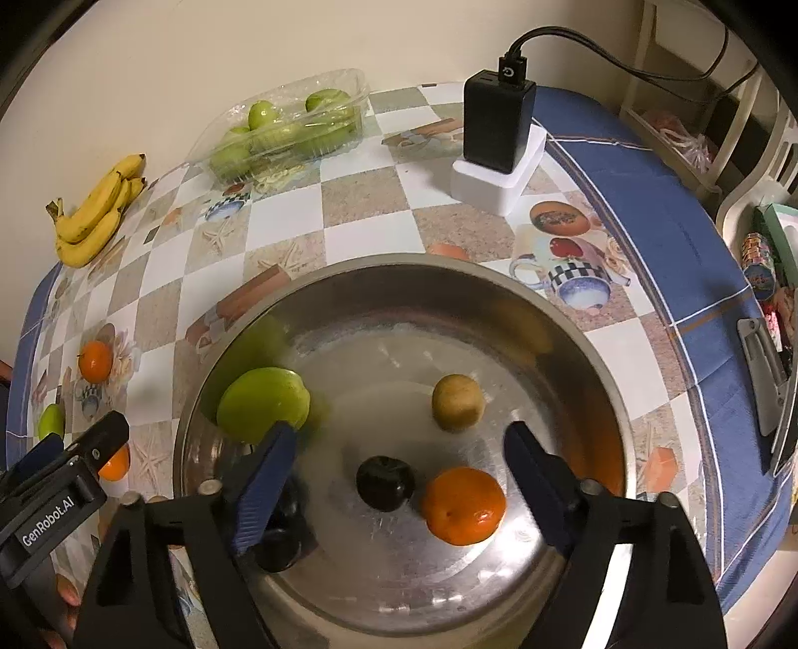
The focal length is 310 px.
<question>Trading the positions of the white block @ (486, 187) and the green fruit @ (263, 405), which of them, the green fruit @ (263, 405) or the white block @ (486, 187), moves to the right?</question>
<answer>The green fruit</answer>
<question>Moving the center of a region of interest from the dark plum over to the green fruit @ (263, 405), is the horizontal move to the right or left?</question>
<answer>Left</answer>
<question>Which side edge, right or left, could the steel bowl @ (532, 333) reach with the shorter sideways trip?</question>
<answer>Right</answer>
<question>Which side of centre would the steel bowl @ (532, 333) appear on in a copy of this photo wrongly mirrored left-to-right once, right or left?</question>
<answer>Left</answer>
